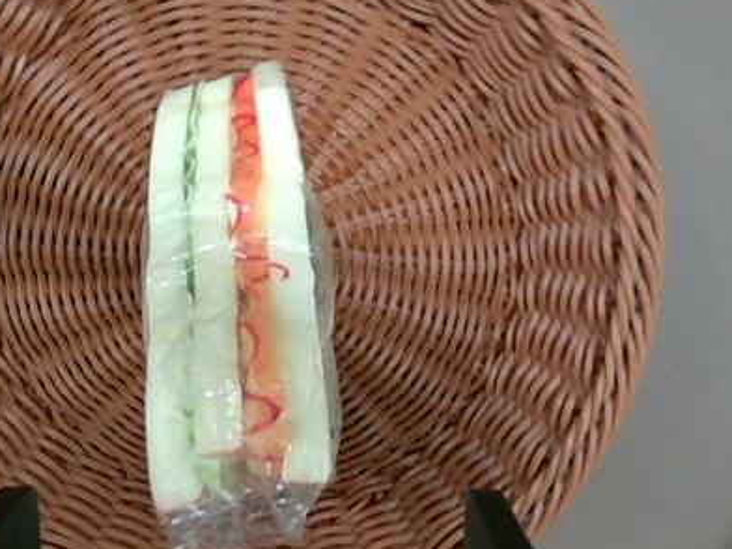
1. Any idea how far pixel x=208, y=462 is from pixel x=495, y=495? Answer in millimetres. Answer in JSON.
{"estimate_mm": 75}
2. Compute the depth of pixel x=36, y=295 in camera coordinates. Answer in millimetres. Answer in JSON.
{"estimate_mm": 286}
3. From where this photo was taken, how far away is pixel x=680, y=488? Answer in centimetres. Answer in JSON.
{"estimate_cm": 33.3}
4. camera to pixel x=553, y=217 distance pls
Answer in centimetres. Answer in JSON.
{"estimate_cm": 27.5}
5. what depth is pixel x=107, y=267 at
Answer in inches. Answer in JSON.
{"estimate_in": 11.2}
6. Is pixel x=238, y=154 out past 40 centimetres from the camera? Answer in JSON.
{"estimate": false}
